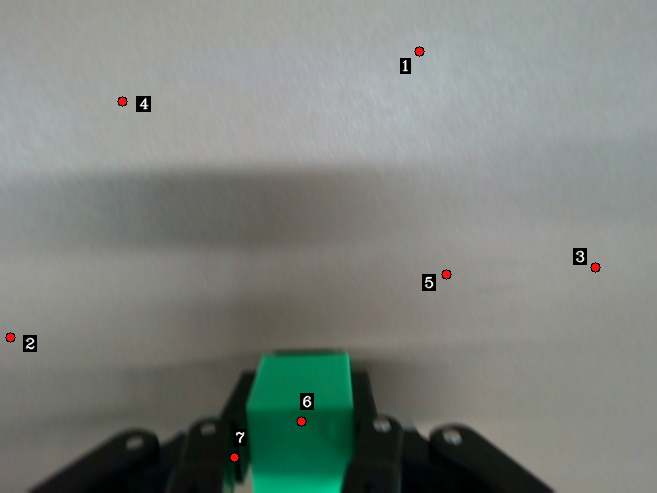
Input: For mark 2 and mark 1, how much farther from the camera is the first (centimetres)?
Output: 2.6 cm.
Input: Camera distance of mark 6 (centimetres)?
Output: 12.4 cm.
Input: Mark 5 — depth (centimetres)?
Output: 15.3 cm.
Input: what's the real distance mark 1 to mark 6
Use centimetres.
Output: 12.7 cm.
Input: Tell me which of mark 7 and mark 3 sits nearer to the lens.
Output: Mark 7.
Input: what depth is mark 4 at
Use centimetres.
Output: 13.8 cm.
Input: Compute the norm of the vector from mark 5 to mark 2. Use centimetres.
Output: 17.6 cm.
